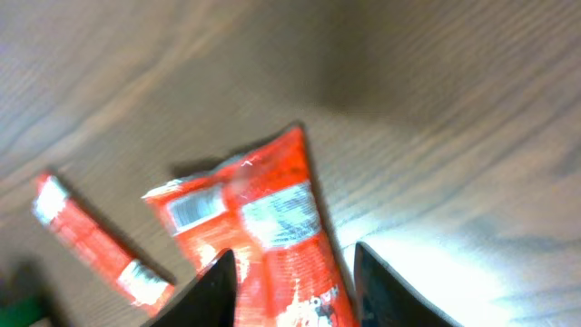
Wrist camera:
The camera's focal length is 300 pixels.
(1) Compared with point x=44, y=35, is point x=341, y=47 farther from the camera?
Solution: no
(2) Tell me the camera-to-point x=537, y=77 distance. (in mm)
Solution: approximately 150 mm
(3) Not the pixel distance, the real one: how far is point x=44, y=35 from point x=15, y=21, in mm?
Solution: approximately 34 mm
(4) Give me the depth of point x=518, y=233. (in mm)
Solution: approximately 161 mm
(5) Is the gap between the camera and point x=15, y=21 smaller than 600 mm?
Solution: yes
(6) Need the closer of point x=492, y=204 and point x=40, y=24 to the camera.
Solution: point x=492, y=204
